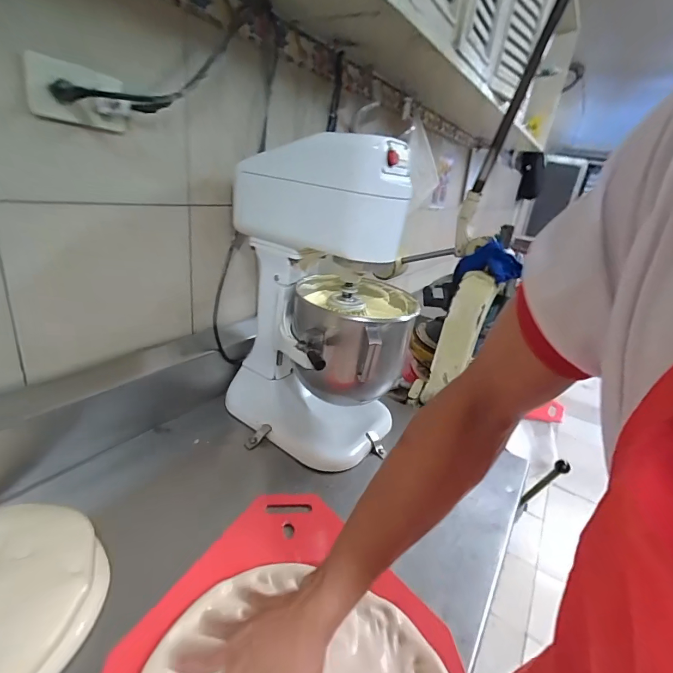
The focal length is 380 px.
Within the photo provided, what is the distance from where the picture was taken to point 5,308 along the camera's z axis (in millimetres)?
546

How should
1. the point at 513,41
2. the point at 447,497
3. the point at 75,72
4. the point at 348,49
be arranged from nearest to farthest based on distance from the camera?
1. the point at 447,497
2. the point at 75,72
3. the point at 348,49
4. the point at 513,41

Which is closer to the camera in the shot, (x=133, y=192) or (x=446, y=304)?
(x=133, y=192)

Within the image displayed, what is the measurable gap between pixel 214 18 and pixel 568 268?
0.76 metres

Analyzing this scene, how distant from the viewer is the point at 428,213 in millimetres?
1841

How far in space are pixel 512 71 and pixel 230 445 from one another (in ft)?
4.42

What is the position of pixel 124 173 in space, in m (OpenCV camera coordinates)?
(-0.337, -0.260, 0.604)

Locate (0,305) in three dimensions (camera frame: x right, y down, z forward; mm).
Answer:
(-480, -44, 541)

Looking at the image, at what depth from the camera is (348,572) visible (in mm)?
321

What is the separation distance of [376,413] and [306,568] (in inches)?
15.09

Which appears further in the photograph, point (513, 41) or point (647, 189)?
point (513, 41)

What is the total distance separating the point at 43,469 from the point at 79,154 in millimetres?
484

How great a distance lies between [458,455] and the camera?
33.3cm

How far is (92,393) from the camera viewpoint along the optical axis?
63.9cm

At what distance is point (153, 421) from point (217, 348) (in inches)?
7.54

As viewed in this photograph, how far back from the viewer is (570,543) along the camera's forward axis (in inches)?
62.50

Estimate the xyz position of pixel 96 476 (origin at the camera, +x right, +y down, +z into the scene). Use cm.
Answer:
(-41.3, 24.0, 65.0)

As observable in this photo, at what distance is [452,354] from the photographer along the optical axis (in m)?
0.95

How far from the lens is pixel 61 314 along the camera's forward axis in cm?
60.3

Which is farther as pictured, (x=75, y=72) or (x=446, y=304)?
(x=446, y=304)

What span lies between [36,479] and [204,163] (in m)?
0.60

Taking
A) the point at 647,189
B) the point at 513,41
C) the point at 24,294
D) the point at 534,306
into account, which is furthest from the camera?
the point at 513,41

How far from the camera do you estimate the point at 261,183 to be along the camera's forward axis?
686 millimetres
